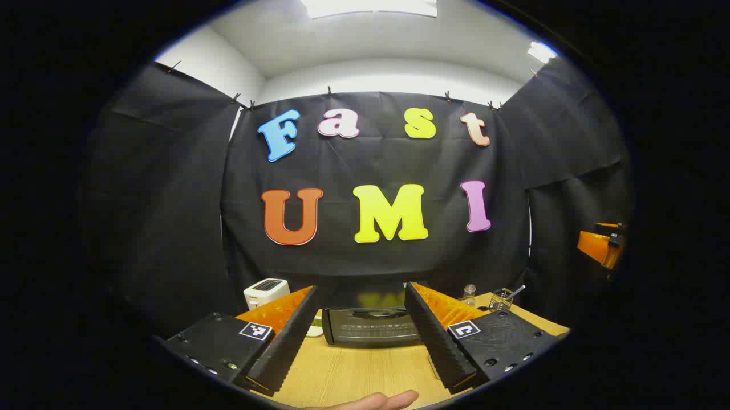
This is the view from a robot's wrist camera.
The white toaster at (x=264, y=292) vs the spot at pixel (x=406, y=213): is the first one farther from the camera?
1: Yes
2: No
=> 2: No
Has the spot at pixel (x=459, y=102) got more than 200 centimetres of space between it and the camera?
1: No
2: Yes
=> 1: No
So how far away from us is the spot at pixel (x=333, y=288) in this picture?
1: 17 centimetres
2: 36 centimetres
3: 73 centimetres
=> 3: 73 centimetres
Need depth of the spot at pixel (x=224, y=274) from the camera.
1: 31 centimetres
2: 66 centimetres
3: 45 centimetres
4: 21 centimetres
=> 2: 66 centimetres
So how far away from us is the spot at pixel (x=244, y=271) in this picture?
1: 29 centimetres
2: 46 centimetres
3: 73 centimetres
=> 3: 73 centimetres
camera to the spot at pixel (x=458, y=193) distance pls
1: 155 centimetres
2: 306 centimetres
3: 79 centimetres
=> 3: 79 centimetres
How far apart are the spot at pixel (x=224, y=274) and the white toaster at (x=264, y=292) in real space, point to point?
1: 41 centimetres
2: 26 centimetres
3: 103 centimetres
4: 65 centimetres
=> 1: 41 centimetres
